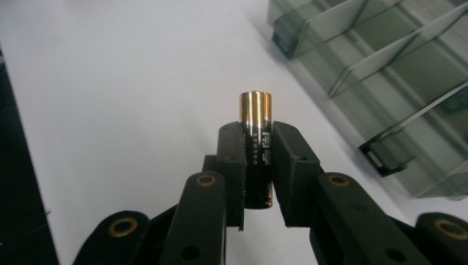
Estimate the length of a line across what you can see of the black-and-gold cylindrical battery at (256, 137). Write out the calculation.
True size ≈ 5.1 cm
Opposite edges: (254, 91), (260, 207)
Size in pixels = √((260 - 254)² + (207 - 91)²) = 116 px
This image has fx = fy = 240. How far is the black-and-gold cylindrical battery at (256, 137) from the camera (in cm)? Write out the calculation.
Depth = focal length · true size / size in pixels = 240 · 5.1 / 116 = 10.6 cm
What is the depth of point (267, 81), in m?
0.208
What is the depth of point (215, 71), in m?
0.213
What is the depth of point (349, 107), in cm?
18.1
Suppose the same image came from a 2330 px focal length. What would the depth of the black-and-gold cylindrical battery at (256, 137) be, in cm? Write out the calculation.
Depth = focal length · true size / size in pixels = 2330 · 5.1 / 116 = 102.4 cm
